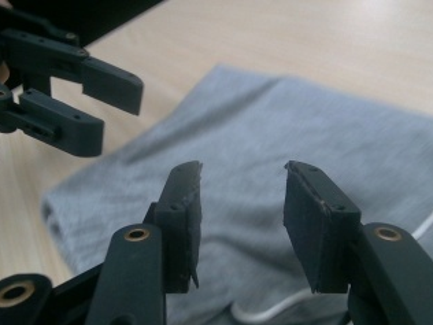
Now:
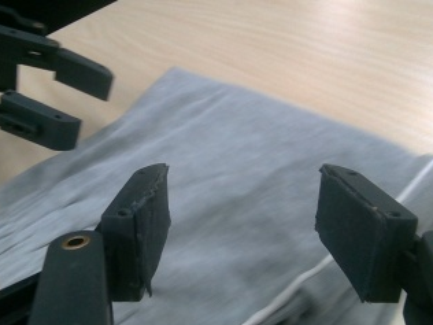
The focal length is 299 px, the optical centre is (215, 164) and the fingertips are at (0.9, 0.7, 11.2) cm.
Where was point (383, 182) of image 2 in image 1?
out of view
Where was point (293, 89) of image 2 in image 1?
[344, 79]
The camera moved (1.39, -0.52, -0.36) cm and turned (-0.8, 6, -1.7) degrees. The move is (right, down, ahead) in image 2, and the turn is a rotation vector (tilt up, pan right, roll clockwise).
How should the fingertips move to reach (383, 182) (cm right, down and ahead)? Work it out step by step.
In image 1: out of view, so can't triangulate
Depth by eye ≈ 18.0 cm
Right of the camera = (x − centre x) × depth / focal length = (383 − 215) × 18.0 / 299 = 10.1 cm
Down from the camera = (y − centre y) × depth / focal length = (182 − 164) × 18.0 / 299 = 1.1 cm
Offset = (right, down, depth) − fingertips = (10.1, 1.1, 18.0) − (0.9, 0.7, 11.2) = (9.2, 0.4, 6.8) cm
Is that point where the fingertips would close? no
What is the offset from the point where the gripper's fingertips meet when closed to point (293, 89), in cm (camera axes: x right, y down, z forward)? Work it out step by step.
In image 1: (344, 79)
Lens distortion: small
With the camera's turn undone = (344, 79) rotated by (0.8, -6, 1.7) degrees = (311, 81)
Disparity in x = 311 − 293 = 18 px
Pixels from centre = 311 − 215 = 96 px
Depth = (focal length × move right − pixels from centre × move ahead) / disparity = (299 × 1.39 − 96 × (-0.36)) / 18 = (415.61 − (-34.56)) / 18 = 450.17 / 18 = 25.0 cm
Right of the camera = (x − centre x) × depth / focal length = (293 − 215) × 25.0 / 299 = 6.5 cm
Down from the camera = (y − centre y) × depth / focal length = (89 − 164) × 25.0 / 299 = -6.3 cm
Offset = (right, down, depth) − fingertips = (6.5, -6.3, 25.0) − (0.9, 0.7, 11.2) = (5.6, -7.0, 13.8) cm
Is that point where the fingertips would close? no
